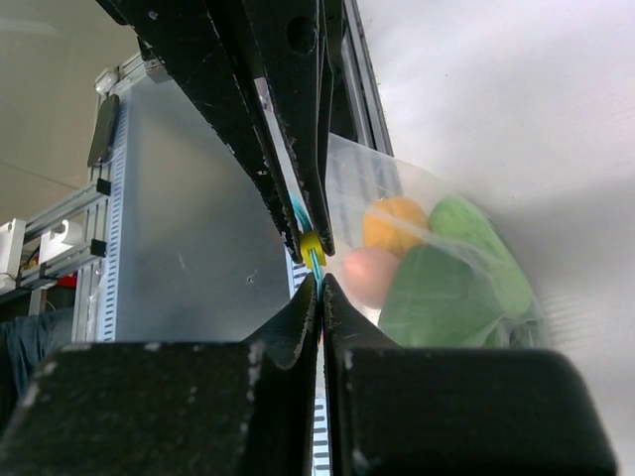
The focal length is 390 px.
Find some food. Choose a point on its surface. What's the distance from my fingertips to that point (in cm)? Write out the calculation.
Where the fingertips would meet: pixel (318, 284), depth ≈ 14.9 cm
Food: pixel (393, 220), depth ≈ 39.2 cm
Ahead = object depth - fingertip depth = 39.2 - 14.9 = 24.3 cm
Right of the fingertips ≈ 7.3 cm
Down from the fingertips ≈ -3.7 cm
Distance = √(ahead² + right² + down²) = √(24.3² + 7.3² + (-3.7)²) = 25.6 cm
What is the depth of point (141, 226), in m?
0.640
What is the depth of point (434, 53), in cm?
43.6
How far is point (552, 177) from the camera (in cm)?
34.4
